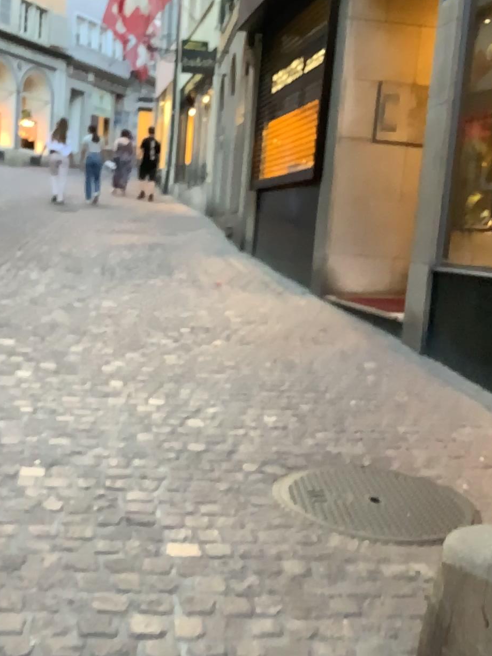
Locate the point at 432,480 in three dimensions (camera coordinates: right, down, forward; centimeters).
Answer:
(73, 60, 343)

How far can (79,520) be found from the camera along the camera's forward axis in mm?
2761

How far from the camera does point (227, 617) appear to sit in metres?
2.27

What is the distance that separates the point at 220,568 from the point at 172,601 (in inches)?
9.5

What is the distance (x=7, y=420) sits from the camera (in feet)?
12.1

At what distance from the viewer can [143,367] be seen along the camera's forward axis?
468cm

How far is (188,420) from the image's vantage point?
3905 mm

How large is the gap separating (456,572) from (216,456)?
176 centimetres

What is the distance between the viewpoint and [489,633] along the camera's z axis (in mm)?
1756

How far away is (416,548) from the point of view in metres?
2.77

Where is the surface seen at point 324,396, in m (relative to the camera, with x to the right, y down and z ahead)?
(0.41, 0.35, 4.53)

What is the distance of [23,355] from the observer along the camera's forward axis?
466 centimetres

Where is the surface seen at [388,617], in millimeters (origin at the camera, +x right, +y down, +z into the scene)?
(381, 775, 2344)

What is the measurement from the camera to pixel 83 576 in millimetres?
2398
